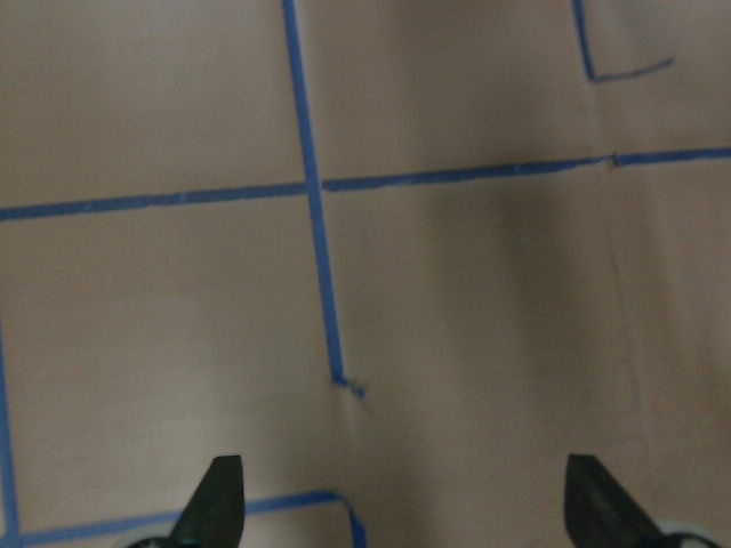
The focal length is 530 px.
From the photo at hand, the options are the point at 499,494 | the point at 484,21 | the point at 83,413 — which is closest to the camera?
the point at 83,413

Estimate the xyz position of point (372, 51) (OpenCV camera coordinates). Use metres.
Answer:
(0.004, -0.184, 0.433)

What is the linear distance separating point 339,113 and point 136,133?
0.157 m

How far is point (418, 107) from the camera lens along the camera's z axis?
43.2cm

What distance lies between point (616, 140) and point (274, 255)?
11.85 inches

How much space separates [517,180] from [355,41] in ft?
0.573

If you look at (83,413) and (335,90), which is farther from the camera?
(335,90)

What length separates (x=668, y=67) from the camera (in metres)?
0.462

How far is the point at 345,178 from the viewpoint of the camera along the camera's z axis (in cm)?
41.8

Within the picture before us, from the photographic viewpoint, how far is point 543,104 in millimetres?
444

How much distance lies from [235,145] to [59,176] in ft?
0.430

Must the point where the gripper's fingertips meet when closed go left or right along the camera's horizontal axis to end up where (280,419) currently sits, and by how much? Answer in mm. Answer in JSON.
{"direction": "left", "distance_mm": 78}

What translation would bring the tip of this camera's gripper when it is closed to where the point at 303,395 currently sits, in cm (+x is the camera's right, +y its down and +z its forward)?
(-6.1, 3.2, 23.6)

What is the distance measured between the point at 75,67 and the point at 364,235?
25.6 cm

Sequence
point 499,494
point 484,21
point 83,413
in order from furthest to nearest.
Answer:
point 484,21
point 499,494
point 83,413

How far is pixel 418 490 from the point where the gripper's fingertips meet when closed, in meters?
0.262

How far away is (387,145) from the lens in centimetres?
42.5

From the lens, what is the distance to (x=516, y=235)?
42.8 cm

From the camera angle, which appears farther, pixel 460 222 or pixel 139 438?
pixel 460 222

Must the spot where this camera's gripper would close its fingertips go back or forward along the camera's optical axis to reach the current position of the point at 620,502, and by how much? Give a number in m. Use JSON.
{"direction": "back", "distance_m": 0.042}

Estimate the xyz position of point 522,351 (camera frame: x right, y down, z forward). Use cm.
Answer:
(12.2, 5.9, 41.8)

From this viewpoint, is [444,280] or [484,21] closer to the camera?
[444,280]

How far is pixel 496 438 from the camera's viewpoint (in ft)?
1.342

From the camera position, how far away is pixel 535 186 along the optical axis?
0.435 metres

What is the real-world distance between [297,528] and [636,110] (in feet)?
1.433

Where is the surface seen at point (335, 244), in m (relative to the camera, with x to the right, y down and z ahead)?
(-0.026, -0.024, 0.411)

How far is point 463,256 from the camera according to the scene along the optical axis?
421mm
